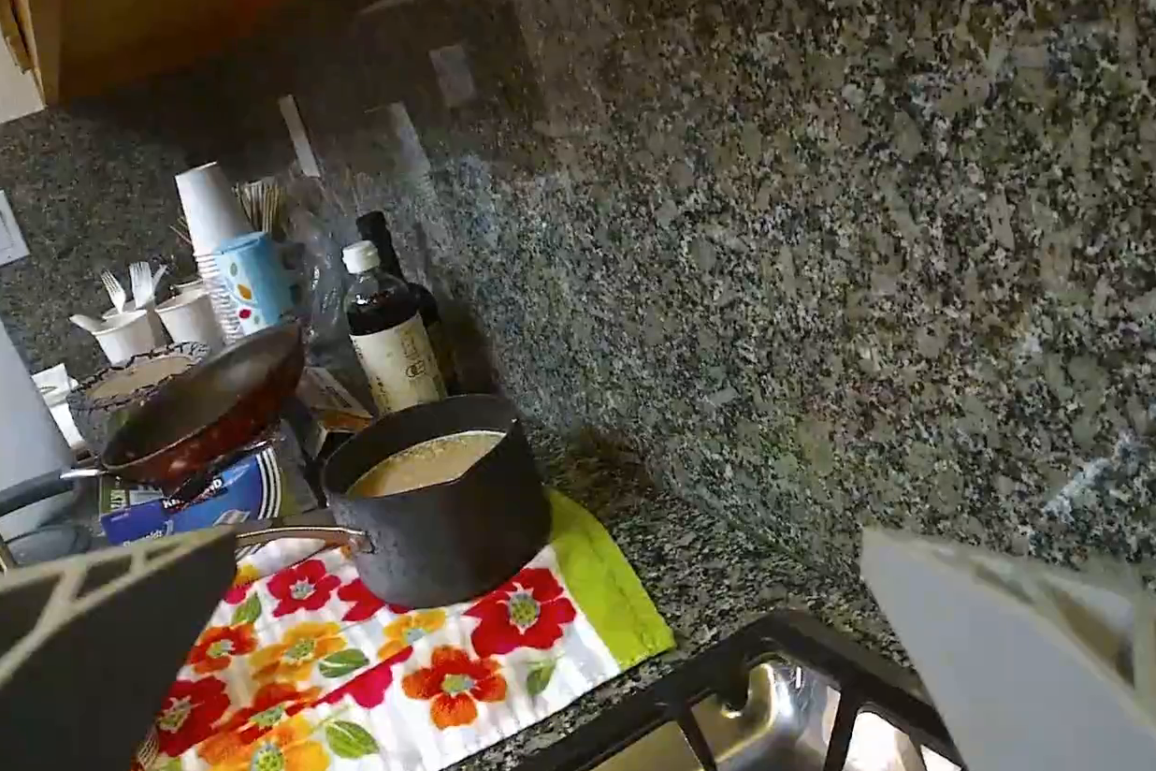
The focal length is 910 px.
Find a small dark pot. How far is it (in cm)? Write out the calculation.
Location: (453, 542)
Opposite edges: (363, 532), (536, 465)
Size in pixels = sqrt((536 - 363)**2 + (532 - 465)**2) = 186 px
Actual size ~ 12.6 cm
Depth = focal length * actual size / size in pixels = 910 * 12.6 / 186 = 61.6 cm
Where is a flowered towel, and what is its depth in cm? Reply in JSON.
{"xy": [319, 696], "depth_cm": 54.2}
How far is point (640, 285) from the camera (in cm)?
59.8
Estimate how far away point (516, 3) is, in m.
0.596
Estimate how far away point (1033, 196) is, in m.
0.324
